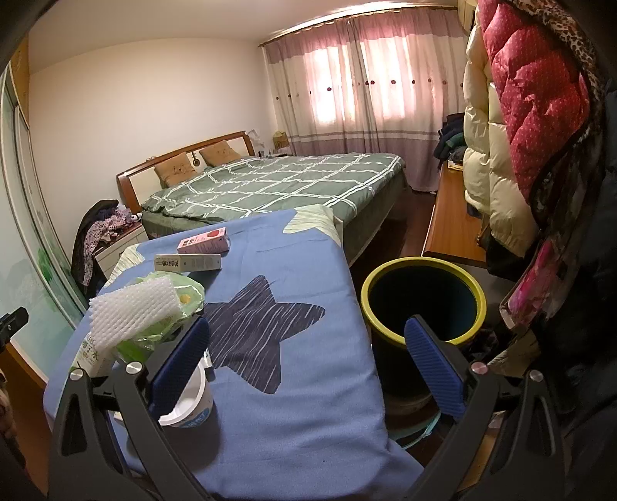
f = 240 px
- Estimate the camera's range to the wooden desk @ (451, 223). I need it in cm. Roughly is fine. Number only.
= 83
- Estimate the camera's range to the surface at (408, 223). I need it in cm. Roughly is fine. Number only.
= 225
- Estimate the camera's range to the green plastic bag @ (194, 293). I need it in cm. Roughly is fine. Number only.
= 30
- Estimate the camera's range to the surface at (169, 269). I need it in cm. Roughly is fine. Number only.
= 36
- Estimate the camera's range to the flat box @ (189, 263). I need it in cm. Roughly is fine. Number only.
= 40
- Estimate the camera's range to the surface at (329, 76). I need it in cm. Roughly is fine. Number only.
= 264
